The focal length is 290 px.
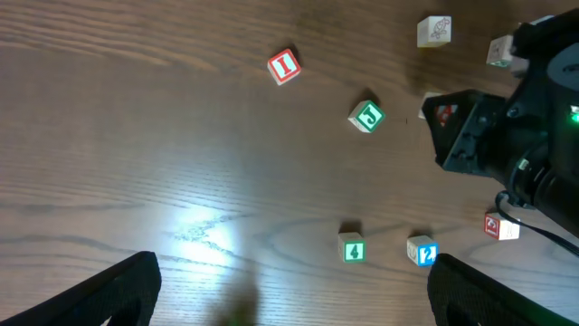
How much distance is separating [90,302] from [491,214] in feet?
1.641

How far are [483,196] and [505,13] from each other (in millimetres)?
257

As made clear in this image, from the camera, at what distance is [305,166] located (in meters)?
0.398

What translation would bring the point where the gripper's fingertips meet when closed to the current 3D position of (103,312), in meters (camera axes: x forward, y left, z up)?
(-0.026, 0.044, -0.002)

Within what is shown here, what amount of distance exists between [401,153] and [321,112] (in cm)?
12.6

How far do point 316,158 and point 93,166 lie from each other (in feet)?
0.940

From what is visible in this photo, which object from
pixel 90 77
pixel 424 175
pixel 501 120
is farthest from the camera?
pixel 424 175

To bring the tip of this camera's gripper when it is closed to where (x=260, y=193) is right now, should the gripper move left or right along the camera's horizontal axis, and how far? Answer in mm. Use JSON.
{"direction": "left", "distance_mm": 41}

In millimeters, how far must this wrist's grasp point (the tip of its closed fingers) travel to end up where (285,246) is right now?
326

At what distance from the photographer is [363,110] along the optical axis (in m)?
0.365

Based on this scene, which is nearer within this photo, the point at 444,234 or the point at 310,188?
the point at 310,188

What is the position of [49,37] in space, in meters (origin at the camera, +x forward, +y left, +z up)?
(0.346, 0.288, 0.150)

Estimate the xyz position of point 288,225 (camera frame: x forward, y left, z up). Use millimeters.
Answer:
(407, 5, -86)

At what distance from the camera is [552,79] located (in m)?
0.145

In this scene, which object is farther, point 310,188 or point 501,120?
point 310,188

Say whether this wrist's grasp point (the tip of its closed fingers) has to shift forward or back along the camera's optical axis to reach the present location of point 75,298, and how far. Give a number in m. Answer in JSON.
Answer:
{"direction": "back", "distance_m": 0.033}

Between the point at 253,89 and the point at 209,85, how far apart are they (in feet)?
0.183

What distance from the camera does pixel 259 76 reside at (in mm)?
376

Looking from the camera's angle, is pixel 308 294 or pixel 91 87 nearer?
pixel 91 87

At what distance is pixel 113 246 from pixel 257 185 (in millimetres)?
208

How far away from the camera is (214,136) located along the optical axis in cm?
38.1

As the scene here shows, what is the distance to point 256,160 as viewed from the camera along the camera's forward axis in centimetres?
39.0

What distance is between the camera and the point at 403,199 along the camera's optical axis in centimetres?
41.8

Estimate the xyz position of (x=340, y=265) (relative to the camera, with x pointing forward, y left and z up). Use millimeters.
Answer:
(423, -71, -147)

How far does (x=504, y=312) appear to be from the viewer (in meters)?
0.062

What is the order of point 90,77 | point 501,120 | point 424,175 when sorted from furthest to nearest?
point 424,175 → point 90,77 → point 501,120

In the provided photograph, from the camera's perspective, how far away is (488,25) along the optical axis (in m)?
0.397
